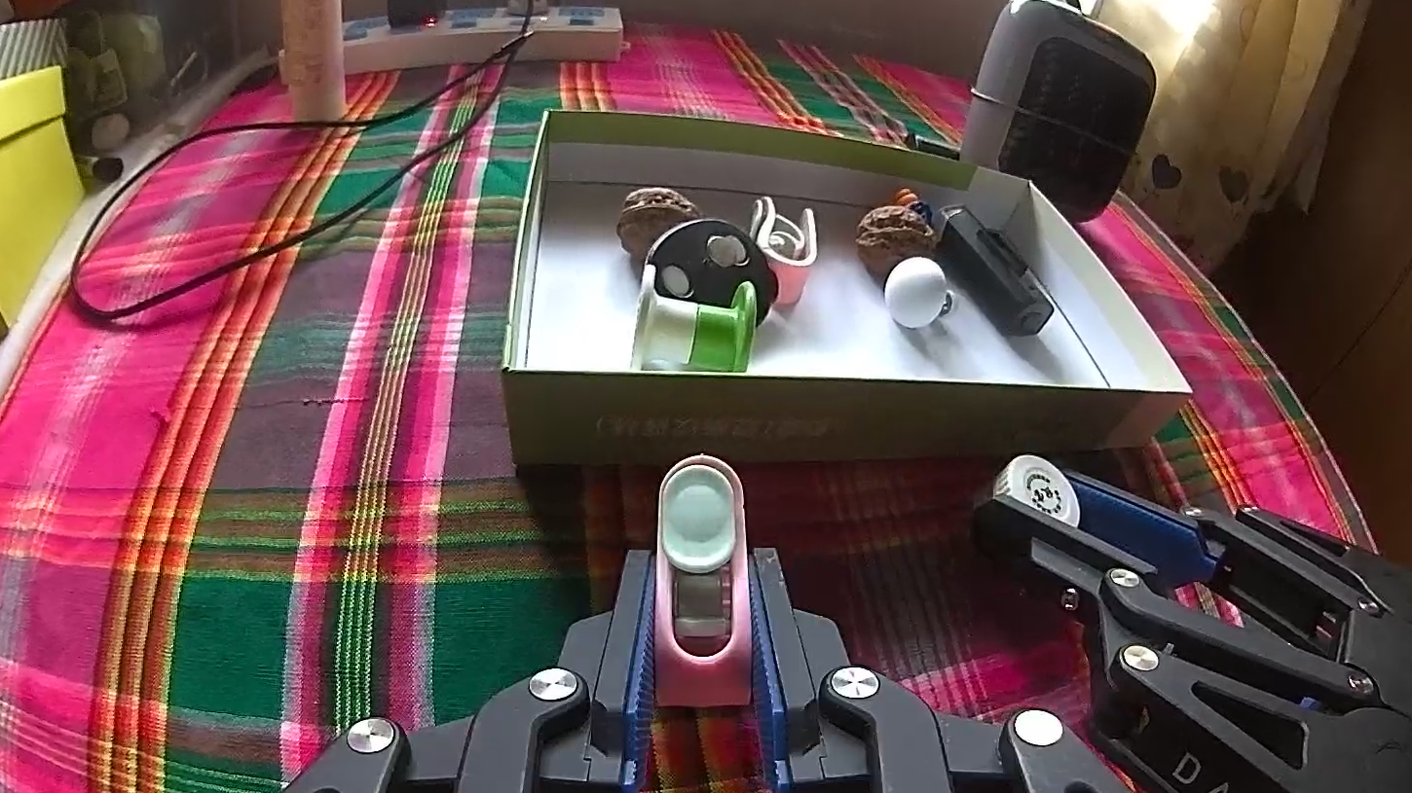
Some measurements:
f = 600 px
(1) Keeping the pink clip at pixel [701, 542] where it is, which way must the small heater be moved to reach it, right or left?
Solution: Left
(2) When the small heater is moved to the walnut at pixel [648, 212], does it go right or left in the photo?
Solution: Left
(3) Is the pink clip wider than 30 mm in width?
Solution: No
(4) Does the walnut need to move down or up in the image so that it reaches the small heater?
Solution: Up
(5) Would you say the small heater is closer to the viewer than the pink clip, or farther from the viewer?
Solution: Farther
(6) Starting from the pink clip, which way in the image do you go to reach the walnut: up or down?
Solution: Up
